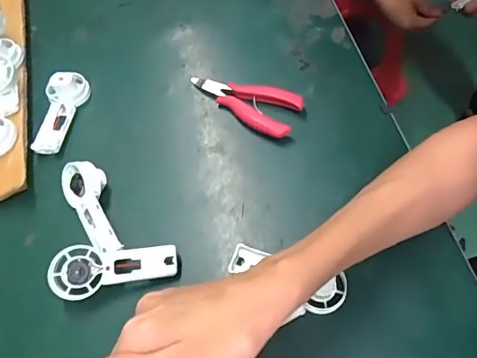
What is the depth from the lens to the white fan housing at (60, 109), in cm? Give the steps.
Edge pixels: (73, 72), (51, 154)
True size across the line of sight ~ 8.7 cm
Apparent size = sqrt((73 - 51)**2 + (154 - 72)**2) = 85 px
Focal length ~ 450 px
Distance from the camera = focal length * true size / apparent size = 450 * 8.7 / 85 = 46.1 cm
